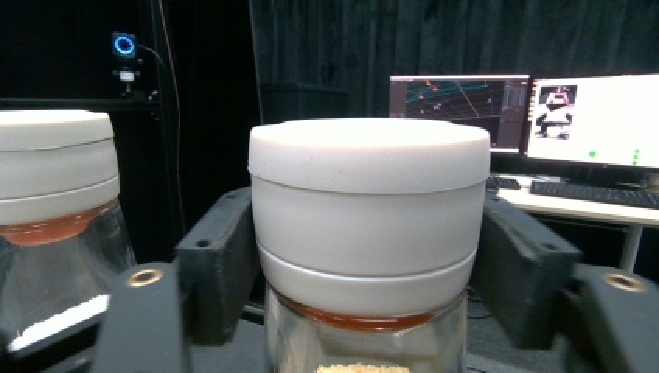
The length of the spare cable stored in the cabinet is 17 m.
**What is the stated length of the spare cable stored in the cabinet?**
The stated length of the spare cable is 17 m.

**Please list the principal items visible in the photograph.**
Lidded jars, gripper fingers, monitors, keyboard, desk, camera, dark curtain

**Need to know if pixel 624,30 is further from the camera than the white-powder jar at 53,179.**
yes

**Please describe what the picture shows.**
A dark gripper is positioned around a glass jar with a white lid, with a similar jar to the left and a desk bearing two lit monitors in the background.

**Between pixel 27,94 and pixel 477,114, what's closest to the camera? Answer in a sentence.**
Out of pixel 27,94 and pixel 477,114, closest to the camera is pixel 27,94.

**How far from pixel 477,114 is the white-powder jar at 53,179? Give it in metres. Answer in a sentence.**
Pixel 477,114 lies at a distance from the white-powder jar at 53,179 of about 2.08m.

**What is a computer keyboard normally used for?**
It is normally used to type text and enter commands into a computer.

